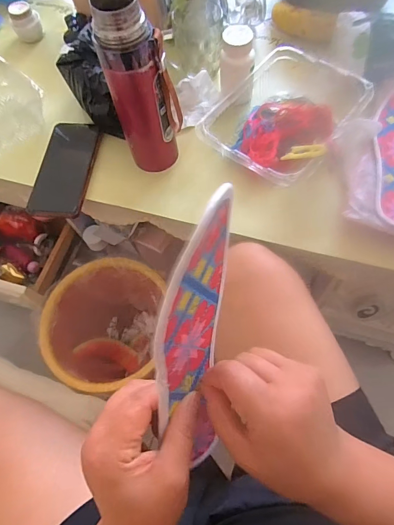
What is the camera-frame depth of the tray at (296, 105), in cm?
51.1
